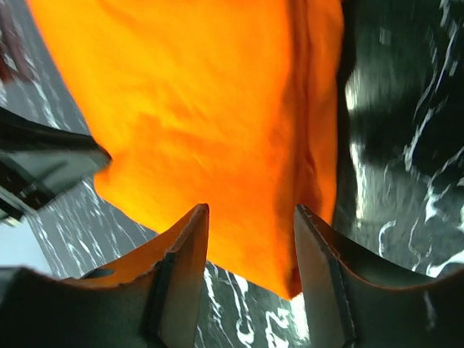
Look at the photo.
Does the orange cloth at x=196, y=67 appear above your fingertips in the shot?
yes

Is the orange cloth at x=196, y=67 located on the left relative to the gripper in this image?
yes

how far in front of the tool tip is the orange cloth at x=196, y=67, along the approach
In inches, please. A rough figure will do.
3

